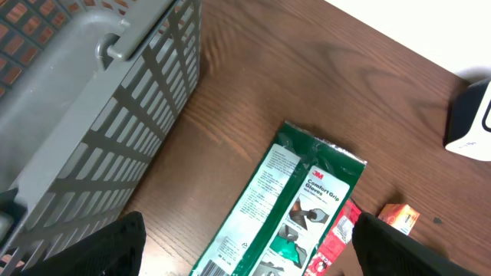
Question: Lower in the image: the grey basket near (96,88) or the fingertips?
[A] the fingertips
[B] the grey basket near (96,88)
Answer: [A] the fingertips

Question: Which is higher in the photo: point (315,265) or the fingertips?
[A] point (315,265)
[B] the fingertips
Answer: [B] the fingertips

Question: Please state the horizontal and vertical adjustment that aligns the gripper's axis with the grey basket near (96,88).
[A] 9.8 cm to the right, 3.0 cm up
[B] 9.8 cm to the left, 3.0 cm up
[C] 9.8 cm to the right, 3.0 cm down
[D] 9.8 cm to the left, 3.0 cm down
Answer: [B] 9.8 cm to the left, 3.0 cm up

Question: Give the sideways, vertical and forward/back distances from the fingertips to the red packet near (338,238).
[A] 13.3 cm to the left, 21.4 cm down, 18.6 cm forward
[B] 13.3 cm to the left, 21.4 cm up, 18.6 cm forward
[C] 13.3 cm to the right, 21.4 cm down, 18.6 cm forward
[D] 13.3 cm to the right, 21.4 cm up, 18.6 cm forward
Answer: [C] 13.3 cm to the right, 21.4 cm down, 18.6 cm forward

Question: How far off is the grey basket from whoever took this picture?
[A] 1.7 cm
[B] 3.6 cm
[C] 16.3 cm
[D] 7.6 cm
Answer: [C] 16.3 cm

